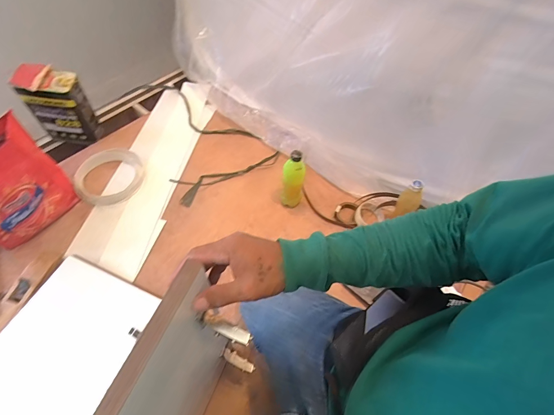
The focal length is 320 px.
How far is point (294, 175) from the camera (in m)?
0.893
